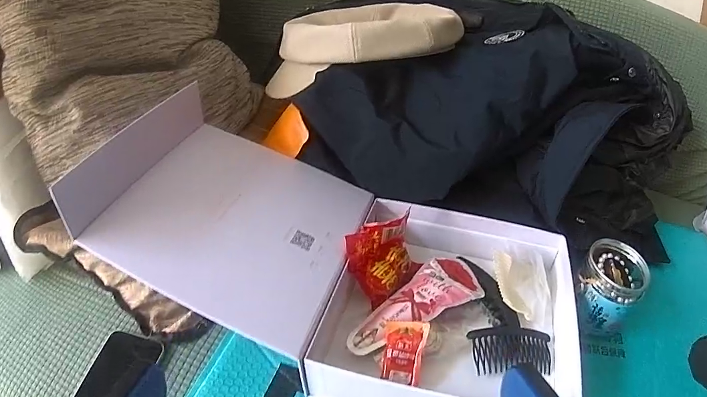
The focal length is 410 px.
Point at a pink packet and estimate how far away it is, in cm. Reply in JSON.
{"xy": [429, 294], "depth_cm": 38.3}
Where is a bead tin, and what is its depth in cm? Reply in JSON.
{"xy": [613, 284], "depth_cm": 32.4}
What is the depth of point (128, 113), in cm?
36.5
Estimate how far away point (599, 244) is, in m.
0.368
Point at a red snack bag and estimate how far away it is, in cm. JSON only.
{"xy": [379, 260], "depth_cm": 41.0}
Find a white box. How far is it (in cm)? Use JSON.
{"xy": [570, 344], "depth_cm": 31.6}
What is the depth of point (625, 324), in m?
0.378
